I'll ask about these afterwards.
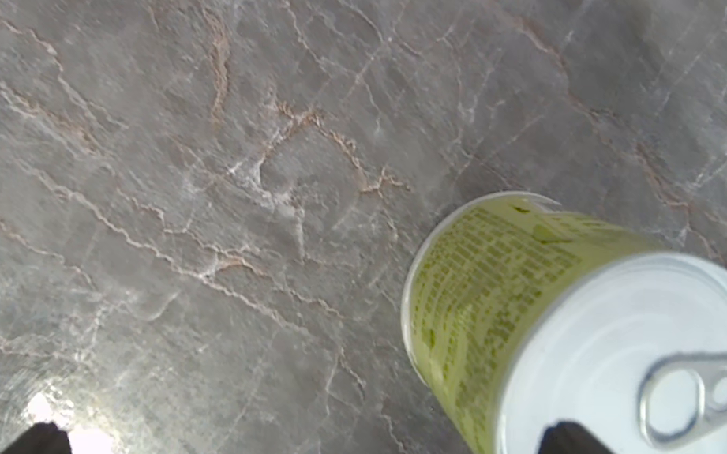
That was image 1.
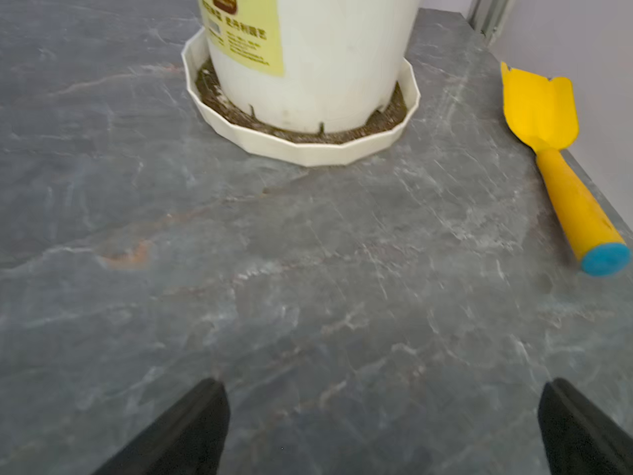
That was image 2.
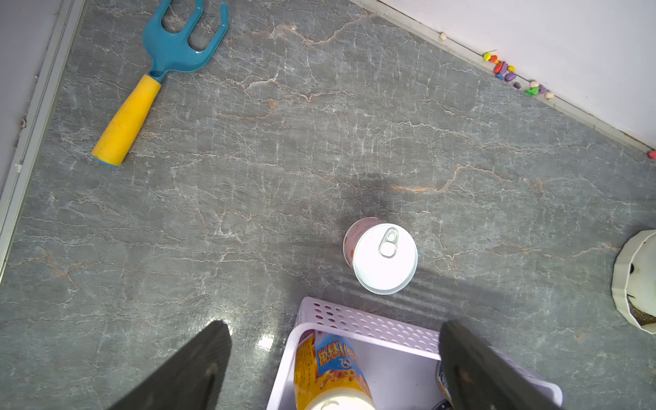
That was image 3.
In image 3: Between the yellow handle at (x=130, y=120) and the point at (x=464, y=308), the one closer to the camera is the yellow handle at (x=130, y=120).
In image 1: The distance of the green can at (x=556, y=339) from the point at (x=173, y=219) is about 107 mm.
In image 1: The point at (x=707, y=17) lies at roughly 193 mm from the camera.
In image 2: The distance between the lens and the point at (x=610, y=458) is 61 mm.
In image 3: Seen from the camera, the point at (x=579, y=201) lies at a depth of 366 mm.
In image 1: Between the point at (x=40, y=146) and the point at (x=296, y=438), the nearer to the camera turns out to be the point at (x=40, y=146).
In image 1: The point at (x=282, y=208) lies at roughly 166 mm from the camera.
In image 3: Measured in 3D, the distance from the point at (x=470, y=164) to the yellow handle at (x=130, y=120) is 433 mm.
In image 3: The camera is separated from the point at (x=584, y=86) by 338 mm.
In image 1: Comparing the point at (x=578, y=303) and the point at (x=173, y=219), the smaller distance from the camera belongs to the point at (x=578, y=303).
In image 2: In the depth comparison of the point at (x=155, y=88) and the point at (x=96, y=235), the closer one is the point at (x=96, y=235).
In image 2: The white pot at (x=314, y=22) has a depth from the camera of 165 mm.
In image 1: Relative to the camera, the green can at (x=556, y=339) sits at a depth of 137 mm.
